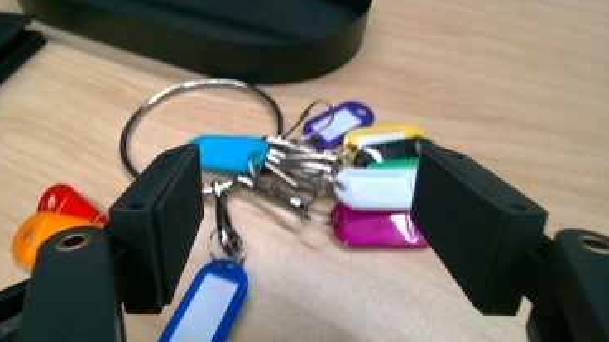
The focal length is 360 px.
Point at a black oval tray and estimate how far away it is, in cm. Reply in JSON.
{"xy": [202, 9], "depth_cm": 28.7}
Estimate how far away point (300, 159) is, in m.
0.169
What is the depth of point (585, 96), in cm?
22.8
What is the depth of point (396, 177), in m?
0.160
